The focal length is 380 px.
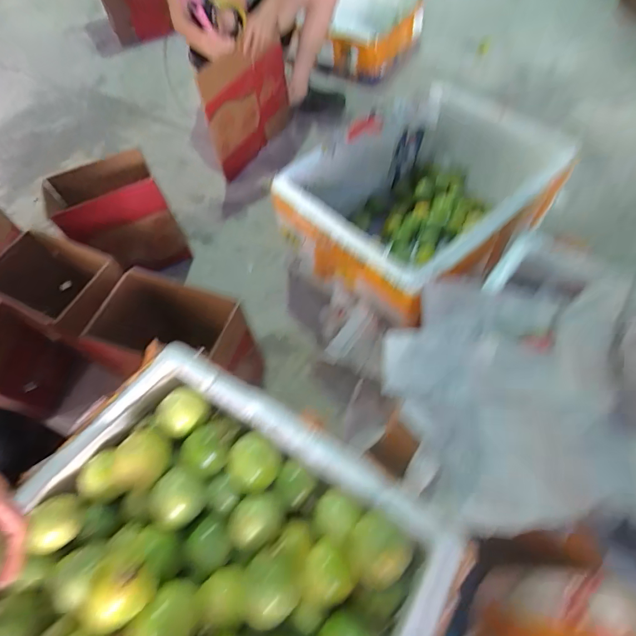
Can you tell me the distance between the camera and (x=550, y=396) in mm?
522

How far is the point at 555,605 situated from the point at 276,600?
0.910 feet

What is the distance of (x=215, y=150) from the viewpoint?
4.471ft

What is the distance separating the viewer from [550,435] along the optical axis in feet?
1.60

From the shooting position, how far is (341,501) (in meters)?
0.45

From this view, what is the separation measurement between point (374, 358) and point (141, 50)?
203.4cm

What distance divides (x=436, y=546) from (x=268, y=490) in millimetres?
197

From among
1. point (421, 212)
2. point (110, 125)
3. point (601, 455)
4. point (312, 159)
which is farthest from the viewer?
point (110, 125)

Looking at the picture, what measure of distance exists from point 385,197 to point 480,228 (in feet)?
1.67

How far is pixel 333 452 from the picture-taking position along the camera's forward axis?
1.485ft

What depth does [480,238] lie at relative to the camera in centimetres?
75.3

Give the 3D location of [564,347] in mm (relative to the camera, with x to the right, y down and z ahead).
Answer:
(361, 44, 561)

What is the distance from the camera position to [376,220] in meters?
1.23

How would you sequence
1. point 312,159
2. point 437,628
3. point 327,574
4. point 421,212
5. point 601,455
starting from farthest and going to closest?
point 421,212 > point 312,159 > point 601,455 > point 327,574 > point 437,628

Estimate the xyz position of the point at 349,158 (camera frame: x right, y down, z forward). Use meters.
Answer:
(0.081, -0.412, 0.993)

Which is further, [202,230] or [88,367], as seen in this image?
[202,230]

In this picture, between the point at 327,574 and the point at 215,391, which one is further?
the point at 215,391

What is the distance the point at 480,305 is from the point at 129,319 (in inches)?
25.42

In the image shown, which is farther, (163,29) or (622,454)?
(163,29)

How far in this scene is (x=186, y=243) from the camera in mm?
1140

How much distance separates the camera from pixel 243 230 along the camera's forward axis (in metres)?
1.22

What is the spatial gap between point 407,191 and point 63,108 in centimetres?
166.8

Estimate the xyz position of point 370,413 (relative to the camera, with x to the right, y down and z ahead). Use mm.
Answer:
(115, 210, 839)
